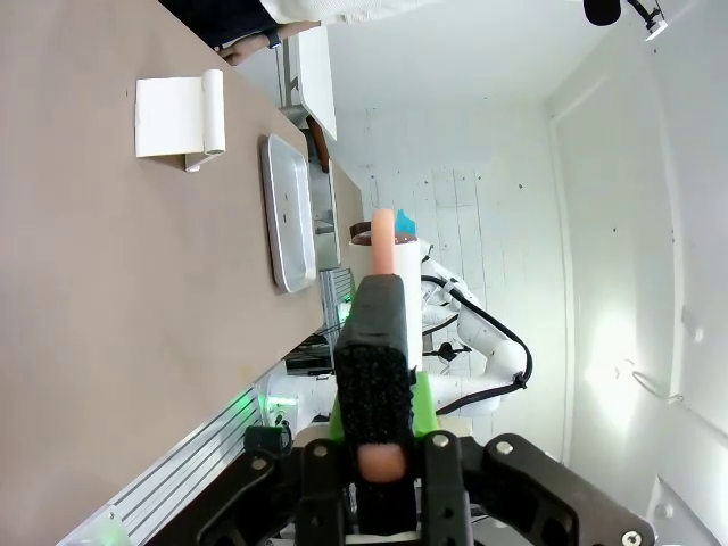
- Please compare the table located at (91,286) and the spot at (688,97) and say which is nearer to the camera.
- The closer one is the table located at (91,286).
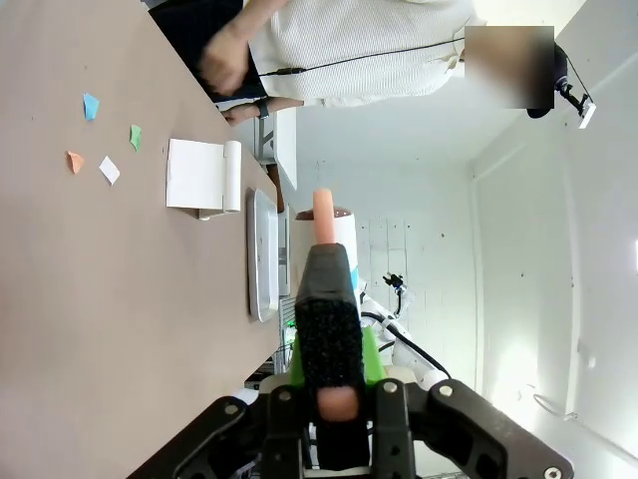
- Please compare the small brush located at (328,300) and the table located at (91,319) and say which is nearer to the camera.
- The closer one is the small brush.
